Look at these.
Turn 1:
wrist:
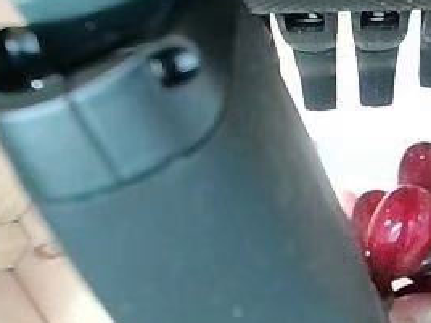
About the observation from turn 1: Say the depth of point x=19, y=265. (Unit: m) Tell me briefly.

Point x=19, y=265 lies at roughly 0.372 m from the camera.

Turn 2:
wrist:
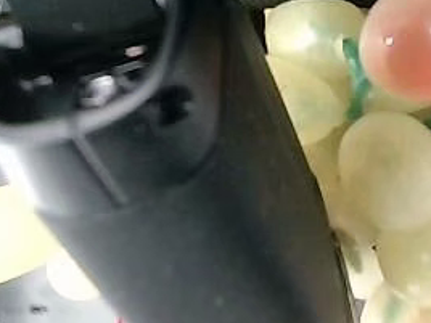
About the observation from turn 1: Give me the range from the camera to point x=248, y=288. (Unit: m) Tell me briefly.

The z-distance from the camera to point x=248, y=288 is 0.064 m.

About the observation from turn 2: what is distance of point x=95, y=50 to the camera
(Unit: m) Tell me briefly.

The estimated depth of point x=95, y=50 from the camera is 0.060 m.

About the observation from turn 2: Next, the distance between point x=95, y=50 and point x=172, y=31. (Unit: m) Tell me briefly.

Measured in 3D, the distance from point x=95, y=50 to point x=172, y=31 is 0.010 m.

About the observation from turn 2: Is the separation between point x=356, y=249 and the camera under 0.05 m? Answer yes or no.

no

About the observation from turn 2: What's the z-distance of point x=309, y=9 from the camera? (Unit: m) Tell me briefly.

The distance between the lens and point x=309, y=9 is 0.094 m.

